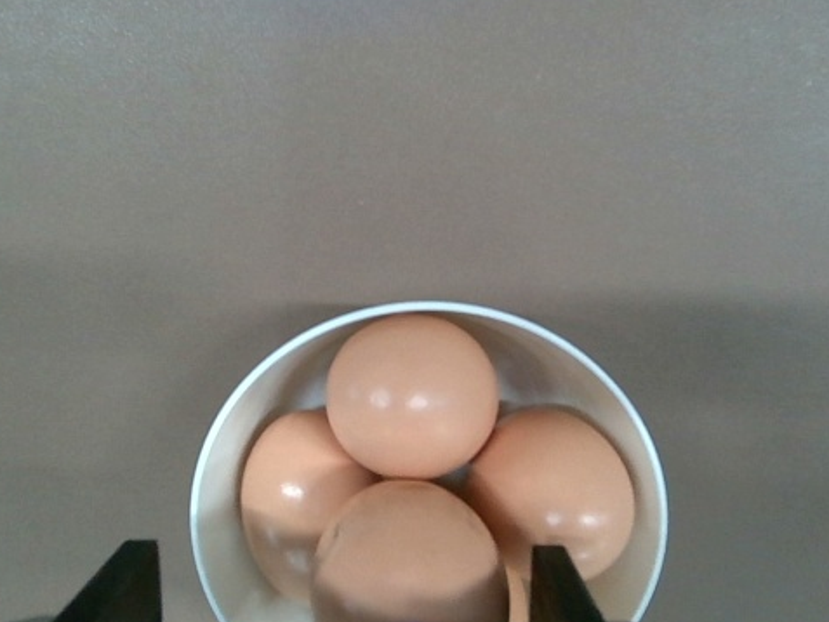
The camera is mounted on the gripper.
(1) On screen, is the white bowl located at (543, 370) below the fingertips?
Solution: no
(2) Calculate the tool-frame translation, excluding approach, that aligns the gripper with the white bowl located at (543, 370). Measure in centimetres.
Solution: 5.1 centimeters right, 4.2 centimeters up
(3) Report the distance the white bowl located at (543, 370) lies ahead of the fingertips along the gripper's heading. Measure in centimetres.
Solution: roughly 2.5 centimeters
